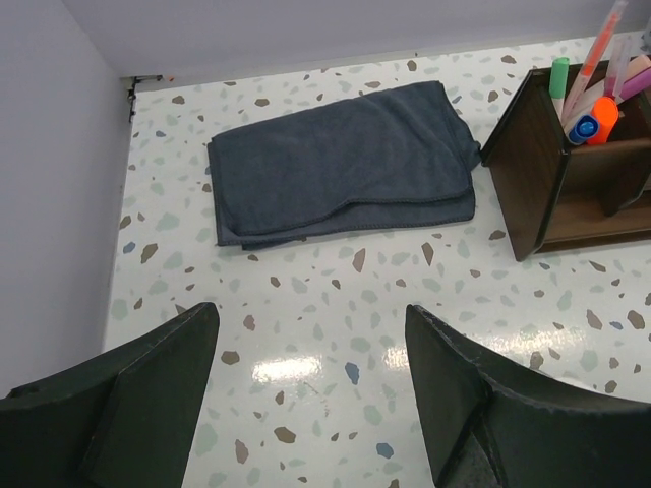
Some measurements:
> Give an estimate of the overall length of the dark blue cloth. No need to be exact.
12 inches
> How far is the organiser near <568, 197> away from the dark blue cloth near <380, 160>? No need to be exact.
8 inches
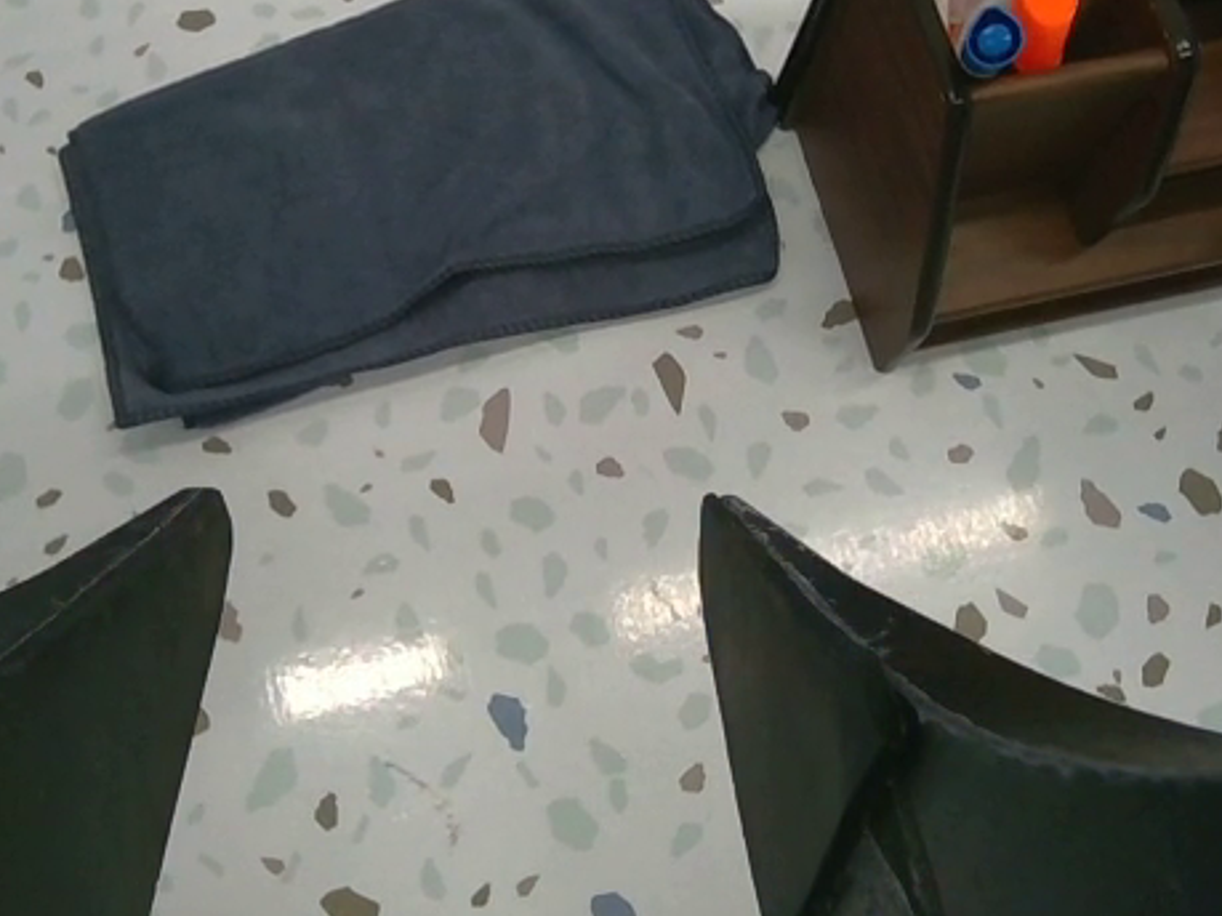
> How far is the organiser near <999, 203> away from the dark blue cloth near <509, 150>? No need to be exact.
8 inches
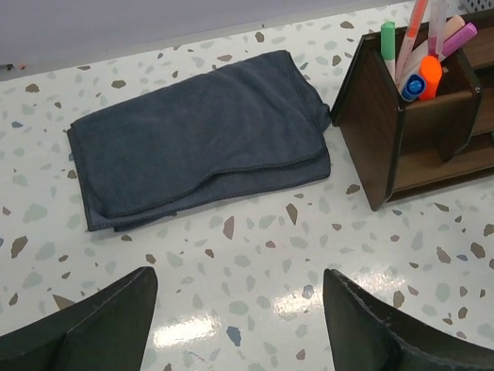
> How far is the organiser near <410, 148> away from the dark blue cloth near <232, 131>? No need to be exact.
8 inches
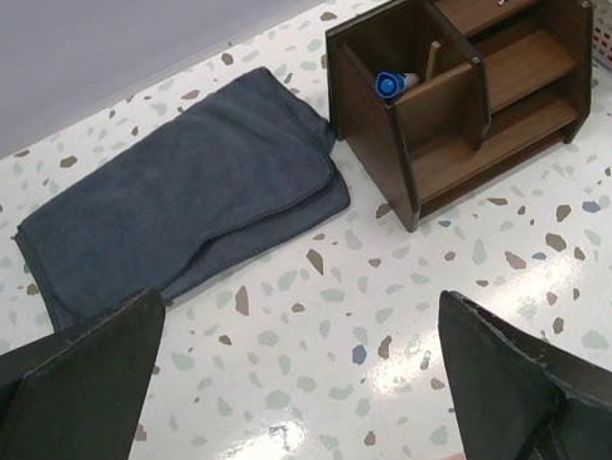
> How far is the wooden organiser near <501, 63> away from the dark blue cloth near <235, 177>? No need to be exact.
10 inches
